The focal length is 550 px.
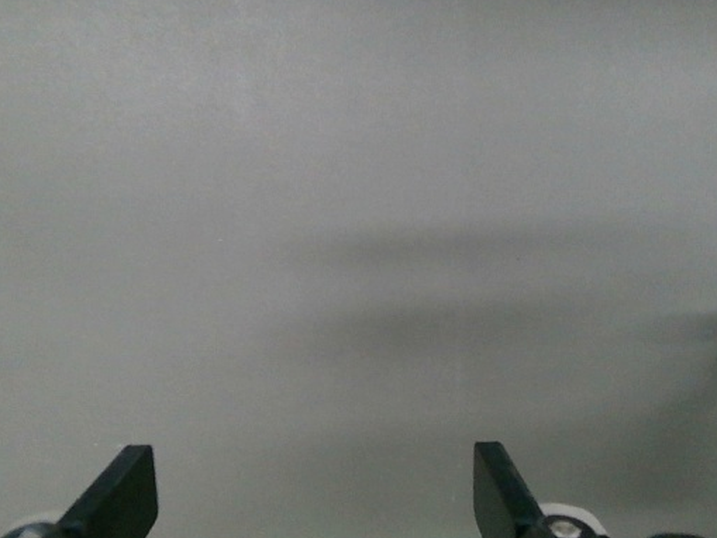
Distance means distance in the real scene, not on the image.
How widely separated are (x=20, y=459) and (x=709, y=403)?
2.569 ft

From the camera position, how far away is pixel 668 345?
609mm

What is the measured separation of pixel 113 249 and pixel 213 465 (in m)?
0.263

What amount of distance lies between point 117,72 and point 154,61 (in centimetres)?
3.6

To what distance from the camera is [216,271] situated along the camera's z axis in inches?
21.86

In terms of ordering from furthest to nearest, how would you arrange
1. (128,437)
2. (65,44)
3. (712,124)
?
(128,437)
(712,124)
(65,44)

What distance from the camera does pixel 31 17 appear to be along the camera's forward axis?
1.596 ft

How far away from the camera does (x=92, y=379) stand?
0.575 meters

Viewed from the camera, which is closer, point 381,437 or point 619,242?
point 619,242

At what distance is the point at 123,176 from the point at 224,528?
414mm

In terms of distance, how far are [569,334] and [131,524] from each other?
21.45 inches

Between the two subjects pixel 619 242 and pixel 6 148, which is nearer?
pixel 6 148

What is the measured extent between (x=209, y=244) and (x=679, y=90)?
19.34 inches

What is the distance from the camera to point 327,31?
506mm

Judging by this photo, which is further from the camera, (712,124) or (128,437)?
(128,437)

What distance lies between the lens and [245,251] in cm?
55.2

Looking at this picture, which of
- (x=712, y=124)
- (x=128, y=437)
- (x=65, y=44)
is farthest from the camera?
(x=128, y=437)

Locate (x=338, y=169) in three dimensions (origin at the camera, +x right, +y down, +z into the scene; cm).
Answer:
(-2.0, -9.8, 53.8)

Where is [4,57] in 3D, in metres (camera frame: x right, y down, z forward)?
(-0.325, -0.195, 0.493)

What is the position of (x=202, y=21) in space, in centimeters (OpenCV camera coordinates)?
(-14.4, -22.7, 49.7)

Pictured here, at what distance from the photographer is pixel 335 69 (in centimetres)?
51.4

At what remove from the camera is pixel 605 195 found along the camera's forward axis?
561 millimetres

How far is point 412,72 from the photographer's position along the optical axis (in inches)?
20.45
